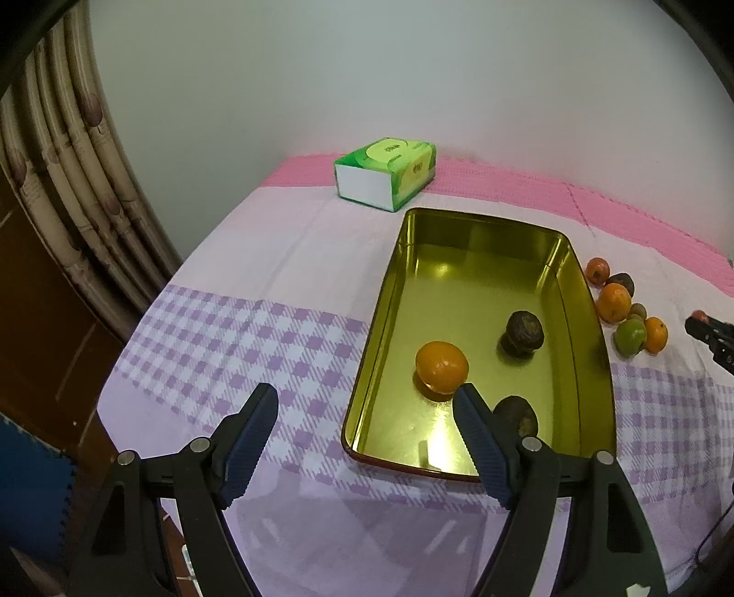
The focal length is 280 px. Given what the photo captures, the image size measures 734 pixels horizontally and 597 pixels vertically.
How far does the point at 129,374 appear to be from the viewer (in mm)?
233

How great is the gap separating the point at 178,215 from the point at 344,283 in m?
0.862

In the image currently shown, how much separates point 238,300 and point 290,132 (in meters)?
0.433

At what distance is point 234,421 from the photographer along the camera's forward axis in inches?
3.23

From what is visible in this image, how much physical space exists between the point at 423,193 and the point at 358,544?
0.424m

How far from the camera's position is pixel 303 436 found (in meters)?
0.190

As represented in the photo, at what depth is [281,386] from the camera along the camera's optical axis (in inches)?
8.48

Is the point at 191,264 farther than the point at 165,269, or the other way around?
the point at 165,269

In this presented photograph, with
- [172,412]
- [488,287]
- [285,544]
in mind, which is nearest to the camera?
[285,544]

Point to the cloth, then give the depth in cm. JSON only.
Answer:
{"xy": [256, 330], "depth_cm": 25.3}

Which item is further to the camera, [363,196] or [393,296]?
[363,196]

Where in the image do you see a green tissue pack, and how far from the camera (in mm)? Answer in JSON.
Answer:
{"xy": [387, 172], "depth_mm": 317}

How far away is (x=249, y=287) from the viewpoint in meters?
0.293

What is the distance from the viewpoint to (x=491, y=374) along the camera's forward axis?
8.10 inches

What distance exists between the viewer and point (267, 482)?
16.9 centimetres

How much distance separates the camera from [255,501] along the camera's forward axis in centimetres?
16.0

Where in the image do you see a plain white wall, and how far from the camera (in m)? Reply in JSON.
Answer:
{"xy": [367, 81], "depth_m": 0.387}

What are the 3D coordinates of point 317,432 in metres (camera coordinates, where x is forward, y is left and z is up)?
(0.192, 0.035, -0.087)

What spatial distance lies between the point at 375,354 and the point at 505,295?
0.481 feet

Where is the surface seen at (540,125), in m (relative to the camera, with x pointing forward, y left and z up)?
(0.349, -0.312, 0.333)
